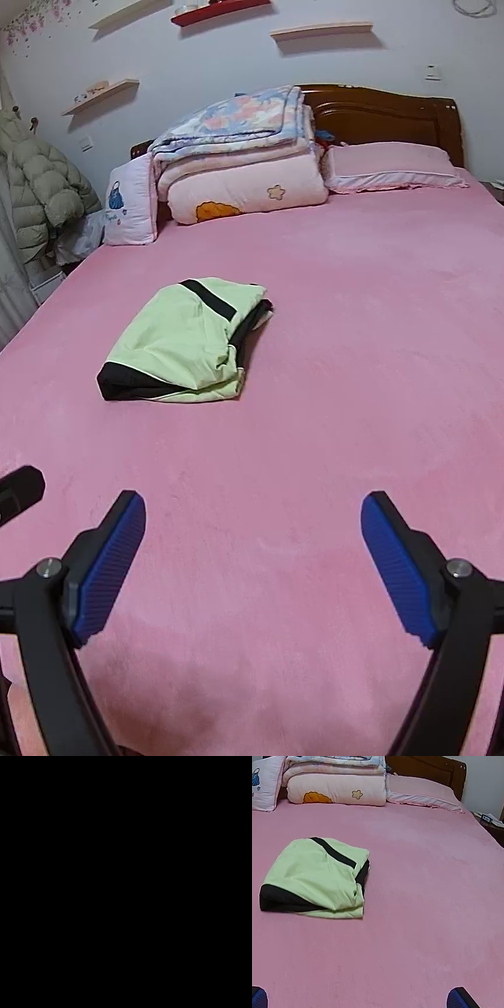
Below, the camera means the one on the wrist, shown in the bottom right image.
How much extra depth does point (x=419, y=791) have over point (x=334, y=973) in cm? Tell me briefly. -> The front-to-back separation from point (x=334, y=973) back to point (x=419, y=791) is 118.4 cm.
How much extra depth does point (x=341, y=938) have over the pink bed @ (x=355, y=971) in cm? Tell me briefly. -> The front-to-back separation from the pink bed @ (x=355, y=971) back to point (x=341, y=938) is 6.4 cm.
Tell me how far into the scene point (x=418, y=864) sits, measured from the camera. Report lengths in cm. Tell me briefly. -> The camera sees point (x=418, y=864) at a depth of 77.0 cm.
distance from camera to point (x=439, y=822) in cm? Tell me briefly. -> From where the picture was taken, point (x=439, y=822) is about 123.4 cm away.
More than 86 cm between the camera and point (x=444, y=807)? True or false? -> True.
please estimate depth for point (x=406, y=773)
Report lengths in cm. Tell me briefly. -> The camera sees point (x=406, y=773) at a depth of 170.7 cm.
Based on this photo, what's the distance between point (x=406, y=773) and the pink bed @ (x=355, y=971) in cm? Tell me briefly. -> Going straight from point (x=406, y=773) to the pink bed @ (x=355, y=971) covers 177.3 cm.
